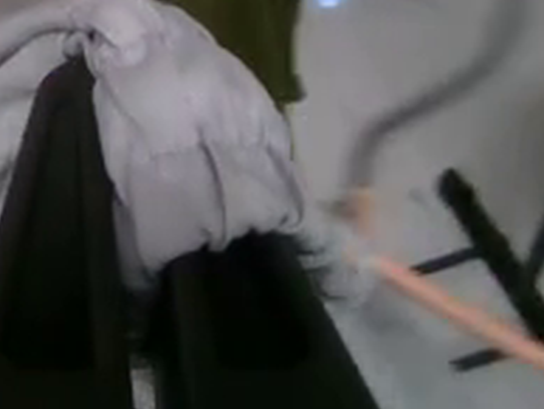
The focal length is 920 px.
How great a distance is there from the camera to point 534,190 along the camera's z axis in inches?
58.78

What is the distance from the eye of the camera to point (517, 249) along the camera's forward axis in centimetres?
143.7

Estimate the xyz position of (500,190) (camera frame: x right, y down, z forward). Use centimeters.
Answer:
(32.4, -2.6, 149.1)

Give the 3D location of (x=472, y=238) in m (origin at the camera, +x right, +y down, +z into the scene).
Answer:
(0.272, 0.044, 1.436)

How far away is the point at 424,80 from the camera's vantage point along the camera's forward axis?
1599 mm

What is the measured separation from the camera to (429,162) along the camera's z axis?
1.517 m

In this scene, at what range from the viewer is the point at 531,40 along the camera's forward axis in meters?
1.644

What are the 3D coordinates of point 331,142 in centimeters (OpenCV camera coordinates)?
(8.6, -10.2, 153.5)

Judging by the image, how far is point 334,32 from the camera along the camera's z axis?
165.5 centimetres

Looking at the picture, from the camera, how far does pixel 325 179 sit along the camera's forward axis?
1.496m

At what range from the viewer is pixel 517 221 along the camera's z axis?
1.463 meters

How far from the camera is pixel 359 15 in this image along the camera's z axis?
65.94 inches
